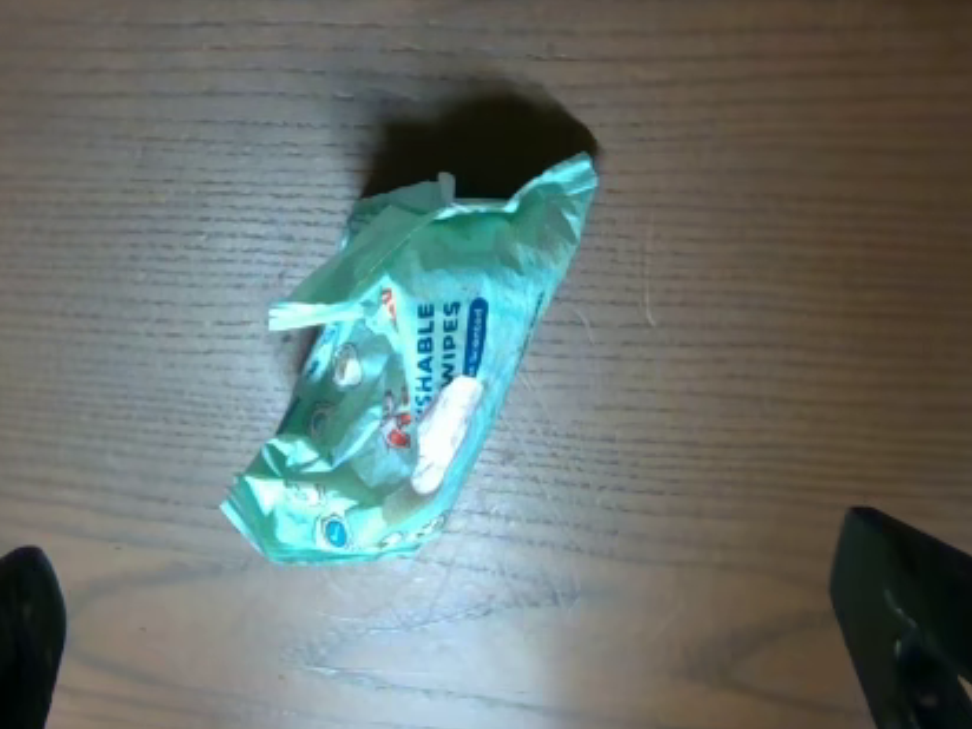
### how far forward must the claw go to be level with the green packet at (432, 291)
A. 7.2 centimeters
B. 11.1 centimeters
A

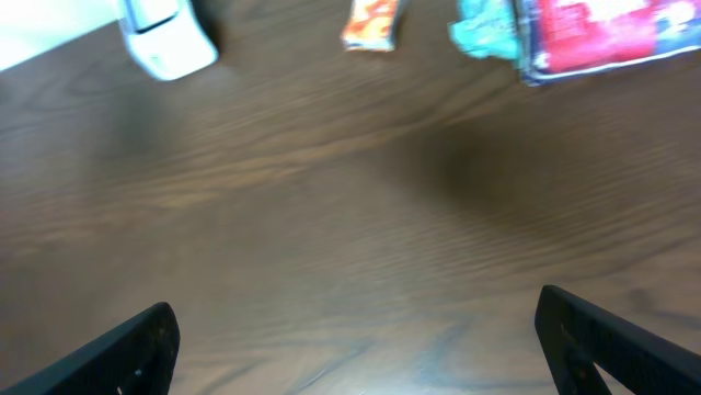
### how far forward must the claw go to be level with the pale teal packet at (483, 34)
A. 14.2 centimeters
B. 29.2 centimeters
B

